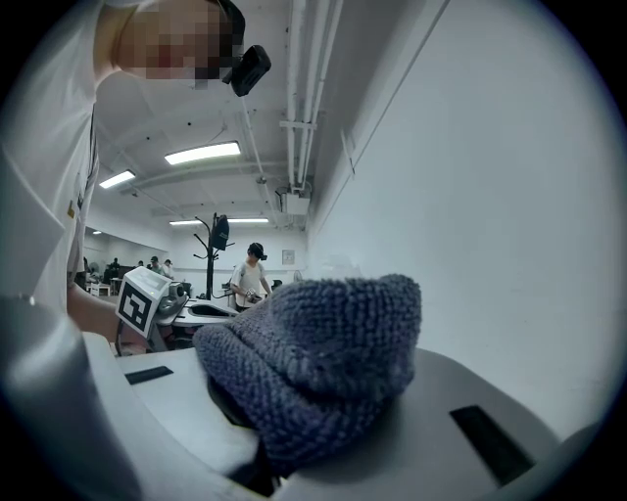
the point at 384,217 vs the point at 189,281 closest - the point at 384,217
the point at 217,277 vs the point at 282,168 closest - the point at 282,168
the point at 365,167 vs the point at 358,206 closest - the point at 365,167
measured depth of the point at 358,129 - 1.13 metres
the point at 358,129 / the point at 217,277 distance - 5.85 metres
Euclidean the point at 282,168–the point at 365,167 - 2.43 metres
